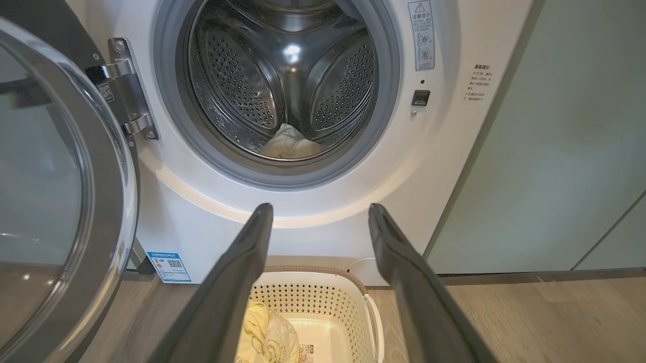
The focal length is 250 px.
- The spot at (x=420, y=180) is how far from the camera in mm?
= 410
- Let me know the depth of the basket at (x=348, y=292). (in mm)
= 491
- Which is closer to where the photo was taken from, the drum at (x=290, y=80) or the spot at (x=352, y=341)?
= drum at (x=290, y=80)
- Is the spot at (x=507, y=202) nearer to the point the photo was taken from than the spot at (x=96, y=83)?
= Nope
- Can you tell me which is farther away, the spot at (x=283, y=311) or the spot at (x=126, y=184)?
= spot at (x=283, y=311)
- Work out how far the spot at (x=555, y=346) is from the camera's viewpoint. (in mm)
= 528
